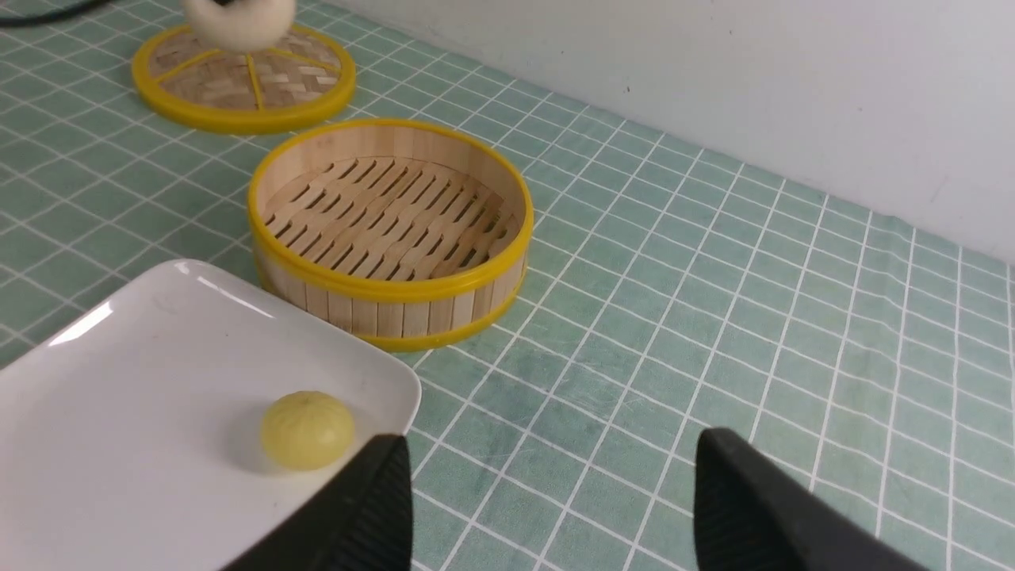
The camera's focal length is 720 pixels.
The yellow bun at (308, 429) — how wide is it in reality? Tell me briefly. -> In reality, the yellow bun at (308, 429) is 55mm wide.
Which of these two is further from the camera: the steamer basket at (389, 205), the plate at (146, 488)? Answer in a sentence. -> When the steamer basket at (389, 205) and the plate at (146, 488) are compared by camera distance, the farther is the steamer basket.
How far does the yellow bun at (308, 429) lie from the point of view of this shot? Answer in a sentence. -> In camera coordinates, the yellow bun at (308, 429) has a depth of 439mm.
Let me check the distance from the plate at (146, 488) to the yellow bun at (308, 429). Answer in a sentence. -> As the crow flies, the plate at (146, 488) to the yellow bun at (308, 429) is 102mm.
